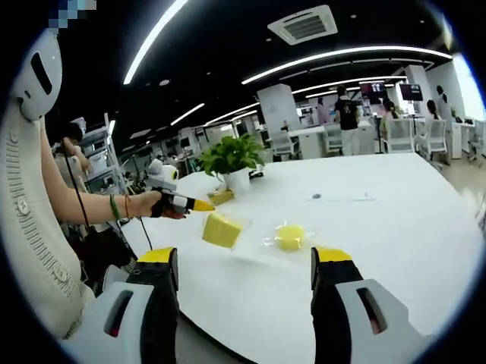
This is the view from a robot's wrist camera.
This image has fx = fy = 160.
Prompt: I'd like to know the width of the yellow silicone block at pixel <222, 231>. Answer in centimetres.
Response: 7.8 cm

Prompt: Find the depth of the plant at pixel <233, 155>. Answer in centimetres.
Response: 81.2 cm

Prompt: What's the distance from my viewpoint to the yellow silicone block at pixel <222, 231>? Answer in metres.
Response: 0.364 m

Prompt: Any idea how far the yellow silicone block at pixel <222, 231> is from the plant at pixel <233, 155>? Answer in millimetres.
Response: 512 mm

